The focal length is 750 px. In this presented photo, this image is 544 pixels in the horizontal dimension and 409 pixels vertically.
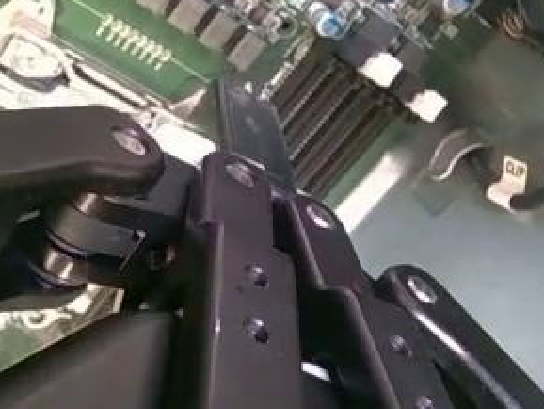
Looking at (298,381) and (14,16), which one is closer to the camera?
(298,381)

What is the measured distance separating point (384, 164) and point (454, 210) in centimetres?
3.3

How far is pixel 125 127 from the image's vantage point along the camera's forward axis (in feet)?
0.369

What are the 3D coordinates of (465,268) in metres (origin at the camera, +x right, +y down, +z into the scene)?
(0.053, 0.017, 0.211)

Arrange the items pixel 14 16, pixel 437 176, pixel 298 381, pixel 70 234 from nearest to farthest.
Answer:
pixel 298 381
pixel 70 234
pixel 14 16
pixel 437 176

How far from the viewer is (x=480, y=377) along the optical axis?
4.27 inches

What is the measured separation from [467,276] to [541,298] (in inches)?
0.91

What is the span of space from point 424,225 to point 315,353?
13.4 cm

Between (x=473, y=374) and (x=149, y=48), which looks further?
(x=149, y=48)

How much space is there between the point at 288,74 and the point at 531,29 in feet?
0.224

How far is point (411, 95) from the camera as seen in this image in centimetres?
21.1

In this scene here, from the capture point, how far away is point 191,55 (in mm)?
205

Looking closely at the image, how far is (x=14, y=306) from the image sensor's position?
0.337 ft

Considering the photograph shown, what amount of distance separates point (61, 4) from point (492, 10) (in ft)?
0.412

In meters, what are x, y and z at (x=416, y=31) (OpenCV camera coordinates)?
(0.043, -0.051, 0.221)

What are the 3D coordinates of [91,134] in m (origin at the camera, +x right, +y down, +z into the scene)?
(-0.026, -0.010, 0.104)

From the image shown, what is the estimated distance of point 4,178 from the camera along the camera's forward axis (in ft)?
0.282

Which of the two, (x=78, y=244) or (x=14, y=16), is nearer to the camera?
(x=78, y=244)

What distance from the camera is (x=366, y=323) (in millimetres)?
97

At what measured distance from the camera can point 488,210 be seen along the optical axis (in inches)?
8.35

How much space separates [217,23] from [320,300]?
11.1 centimetres

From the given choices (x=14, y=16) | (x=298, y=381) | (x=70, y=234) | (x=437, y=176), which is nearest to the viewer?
(x=298, y=381)

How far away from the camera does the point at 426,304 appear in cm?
12.0
